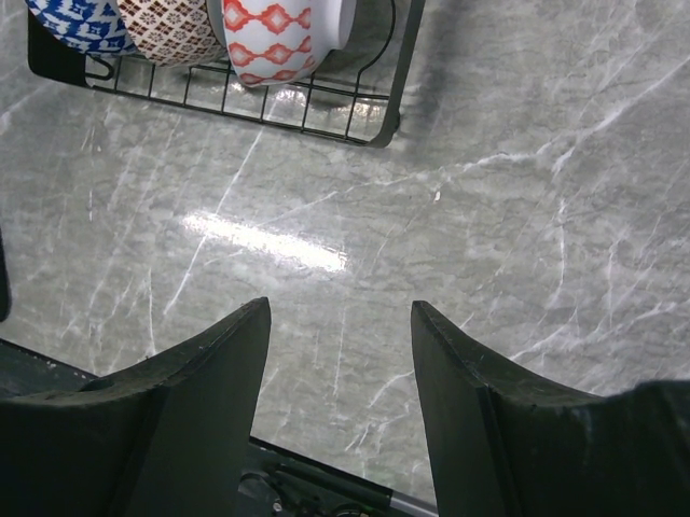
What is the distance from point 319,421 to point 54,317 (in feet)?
1.076

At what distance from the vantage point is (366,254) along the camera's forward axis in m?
0.359

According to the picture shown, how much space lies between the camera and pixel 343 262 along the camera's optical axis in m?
0.367

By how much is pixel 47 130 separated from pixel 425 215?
0.388m

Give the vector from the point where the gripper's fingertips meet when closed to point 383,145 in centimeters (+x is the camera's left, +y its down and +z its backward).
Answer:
(-2.7, -9.9, -15.9)

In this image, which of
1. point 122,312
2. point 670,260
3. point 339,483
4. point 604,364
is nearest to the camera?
point 670,260

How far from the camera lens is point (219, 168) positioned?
0.380 m

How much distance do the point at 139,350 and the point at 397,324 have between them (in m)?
0.284

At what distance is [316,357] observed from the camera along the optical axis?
0.394 m

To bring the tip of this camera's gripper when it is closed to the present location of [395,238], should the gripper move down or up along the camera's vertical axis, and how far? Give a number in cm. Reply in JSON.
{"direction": "up", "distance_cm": 3.3}

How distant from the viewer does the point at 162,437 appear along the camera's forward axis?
0.223ft

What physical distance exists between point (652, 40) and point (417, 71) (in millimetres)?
154

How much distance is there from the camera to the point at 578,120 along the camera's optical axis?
296 mm

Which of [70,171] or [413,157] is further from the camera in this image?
[70,171]

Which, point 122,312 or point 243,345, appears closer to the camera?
point 243,345

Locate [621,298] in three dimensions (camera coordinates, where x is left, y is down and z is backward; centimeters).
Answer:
(-20.0, 3.2, -31.3)

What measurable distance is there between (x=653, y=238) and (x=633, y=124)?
0.082m

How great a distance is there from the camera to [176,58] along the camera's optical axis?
28.4 cm

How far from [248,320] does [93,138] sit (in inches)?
15.40

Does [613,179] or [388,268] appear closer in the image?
[613,179]

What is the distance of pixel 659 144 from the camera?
11.26 inches

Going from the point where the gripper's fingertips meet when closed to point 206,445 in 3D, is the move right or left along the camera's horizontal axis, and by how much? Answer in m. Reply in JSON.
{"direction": "left", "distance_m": 0.025}

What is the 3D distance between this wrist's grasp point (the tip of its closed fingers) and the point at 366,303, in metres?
0.221

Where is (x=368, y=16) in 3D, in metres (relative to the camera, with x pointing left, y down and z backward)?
(-0.011, -0.181, -0.318)

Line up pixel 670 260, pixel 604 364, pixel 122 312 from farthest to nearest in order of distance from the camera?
pixel 122 312, pixel 604 364, pixel 670 260

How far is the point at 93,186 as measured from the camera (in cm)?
42.4

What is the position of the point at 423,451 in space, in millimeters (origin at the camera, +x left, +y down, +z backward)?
(-64, 179, -385)
